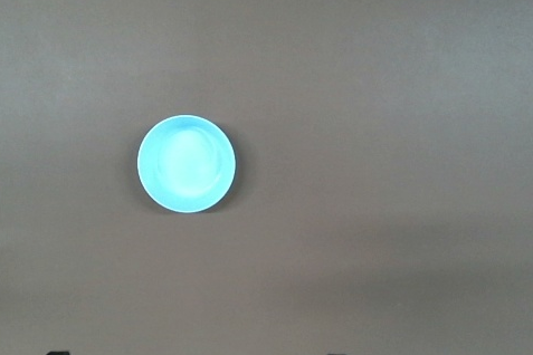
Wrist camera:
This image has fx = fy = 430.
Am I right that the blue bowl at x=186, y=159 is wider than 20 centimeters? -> No
